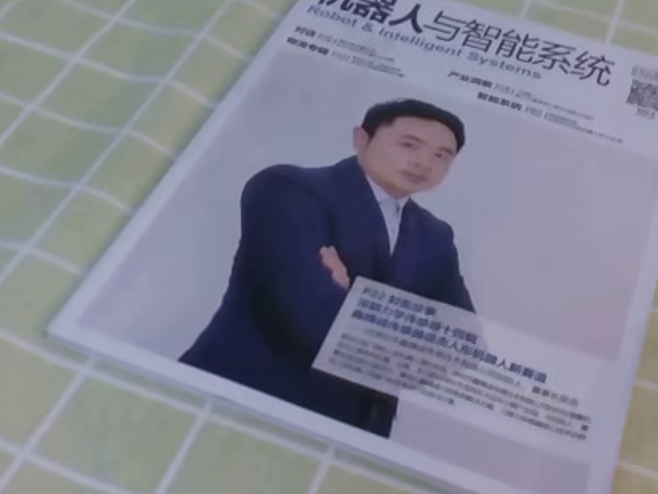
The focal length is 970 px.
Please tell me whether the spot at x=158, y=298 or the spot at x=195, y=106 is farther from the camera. the spot at x=195, y=106
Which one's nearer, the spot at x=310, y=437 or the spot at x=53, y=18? the spot at x=310, y=437
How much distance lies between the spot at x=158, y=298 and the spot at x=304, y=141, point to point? 11.1 centimeters
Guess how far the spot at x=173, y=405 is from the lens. 34.6 centimeters
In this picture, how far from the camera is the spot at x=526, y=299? 39.3 centimeters
